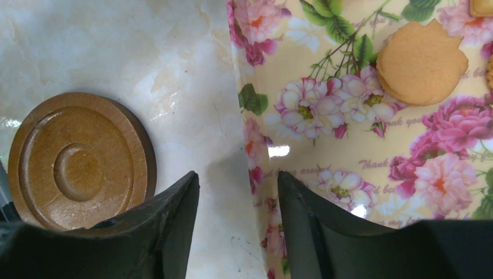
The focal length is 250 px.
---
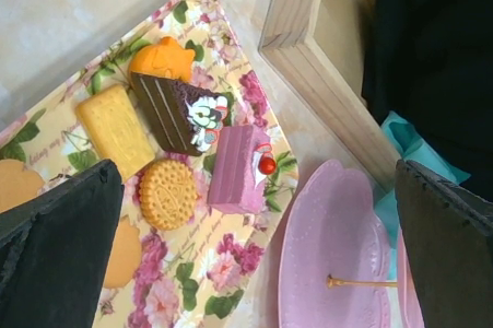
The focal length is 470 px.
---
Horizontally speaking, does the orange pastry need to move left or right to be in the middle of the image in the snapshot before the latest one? Left.
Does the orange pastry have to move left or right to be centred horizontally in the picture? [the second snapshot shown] Right.
